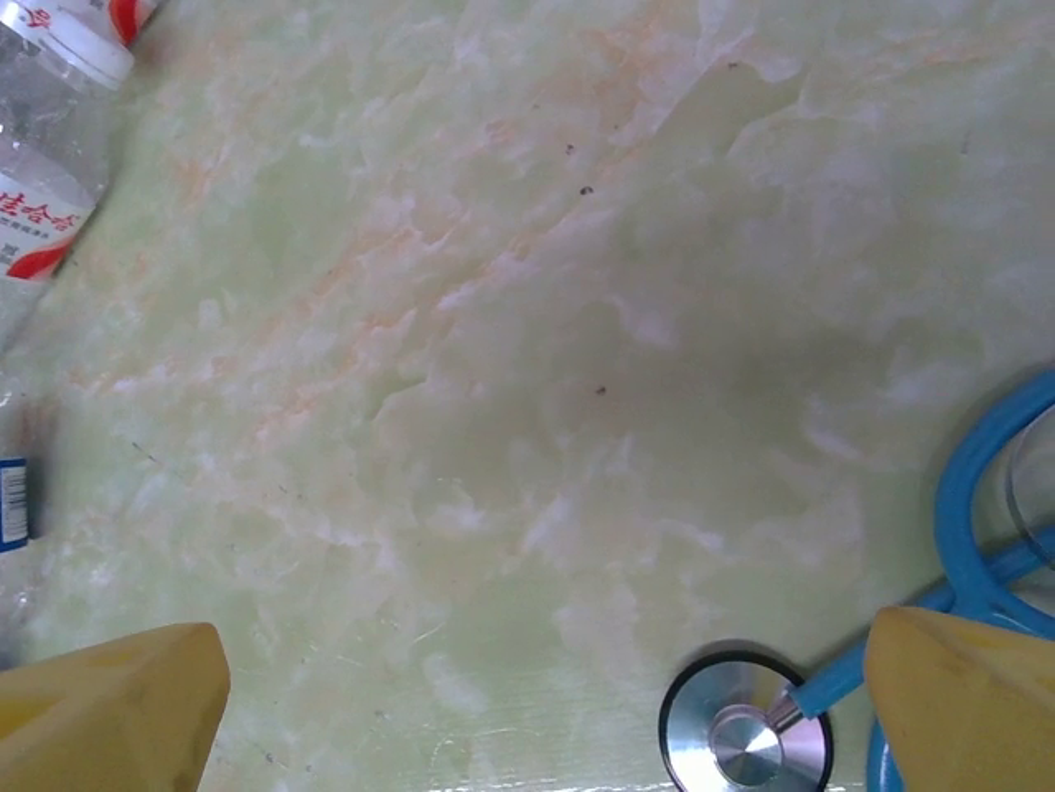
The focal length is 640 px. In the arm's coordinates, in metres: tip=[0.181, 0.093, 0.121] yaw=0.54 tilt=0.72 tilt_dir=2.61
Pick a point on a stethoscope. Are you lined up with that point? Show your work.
Stethoscope: pixel (747, 746)
Spot straight below the gripper: (686, 576)
Gap right in the image ≈ 0.015 m
Gap up in the image ≈ -0.044 m
Image right, in the arm's axes = (cos(yaw), sin(yaw)) = (cos(0.54), sin(0.54)) = (0.858, 0.514)
Image up, in the arm's axes = (-sin(yaw), cos(yaw)) = (-0.514, 0.858)
Move = gap right · image right + gap up · image up = 0.015 · (0.858, 0.514) + (-0.044) · (-0.514, 0.858) = (0.035, -0.030) m
Target = tip + move = (0.181, 0.093) + (0.035, -0.030) = (0.216, 0.063) m
Distance to move = √(0.035² + (-0.030)²) = 0.046 m
Lined up (within 0.02 m)? 0.046 ≥ 0.02, so no
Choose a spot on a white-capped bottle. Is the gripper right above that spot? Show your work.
White-capped bottle: pixel (50, 132)
Spot straight below the gripper: (686, 576)
Gap right in the image ≈ -0.284 m
Gap up in the image ≈ 0.204 m
Image right, in the arm's axes = (cos(yaw), sin(yaw)) = (cos(0.54), sin(0.54)) = (0.858, 0.514)
Image up, in the arm's axes = (-sin(yaw), cos(yaw)) = (-0.514, 0.858)
Move = gap right · image right + gap up · image up = -0.284 · (0.858, 0.514) + 0.204 · (-0.514, 0.858) = (-0.349, 0.029) m
Target = tip + move = (0.181, 0.093) + (-0.349, 0.029) = (-0.168, 0.122) m
Distance to move = √((-0.349)² + 0.029²) = 0.350 m
Lined up (within 0.02 m)? 0.350 ≥ 0.02, so no
